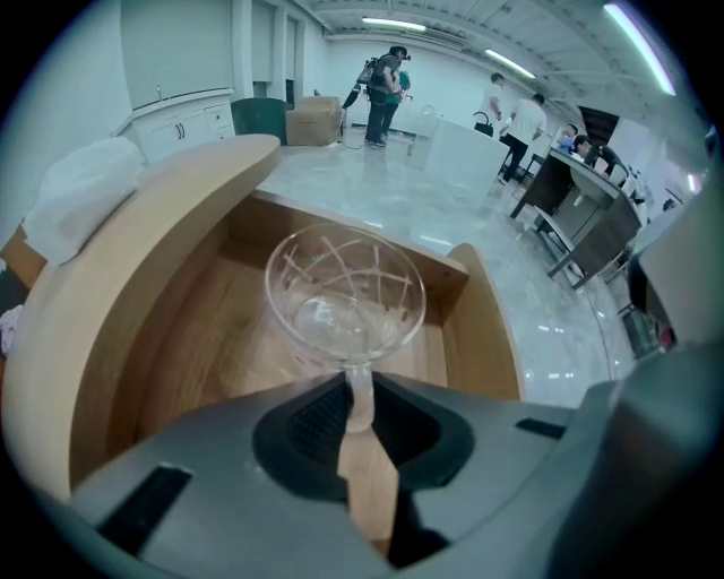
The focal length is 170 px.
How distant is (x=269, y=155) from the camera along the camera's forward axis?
10.5 centimetres

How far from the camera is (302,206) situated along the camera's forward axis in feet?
0.493

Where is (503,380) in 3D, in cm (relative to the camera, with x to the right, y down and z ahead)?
(12.6, 8.0, 11.2)

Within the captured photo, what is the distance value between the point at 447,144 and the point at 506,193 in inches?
53.19

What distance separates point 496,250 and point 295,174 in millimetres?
1510

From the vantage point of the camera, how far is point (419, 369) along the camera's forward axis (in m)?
0.176

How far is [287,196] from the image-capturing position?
92.3cm

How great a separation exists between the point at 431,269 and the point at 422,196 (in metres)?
1.211

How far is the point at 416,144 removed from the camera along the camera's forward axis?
172.7cm

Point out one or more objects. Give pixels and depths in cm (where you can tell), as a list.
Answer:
- glass (346,300)
- open drawer (489,338): 14.0 cm

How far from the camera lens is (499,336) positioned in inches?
5.08

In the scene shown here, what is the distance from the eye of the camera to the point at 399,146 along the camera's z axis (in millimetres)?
2270

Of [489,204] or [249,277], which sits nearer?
[249,277]

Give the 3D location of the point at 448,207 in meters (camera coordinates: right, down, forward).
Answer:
(0.640, -0.593, 1.085)

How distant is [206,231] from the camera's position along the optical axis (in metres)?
0.070

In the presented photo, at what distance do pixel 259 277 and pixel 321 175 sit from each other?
52.09 inches

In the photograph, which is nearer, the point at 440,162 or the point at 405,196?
the point at 405,196

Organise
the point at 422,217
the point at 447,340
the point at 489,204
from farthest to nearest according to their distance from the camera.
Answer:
the point at 489,204, the point at 422,217, the point at 447,340
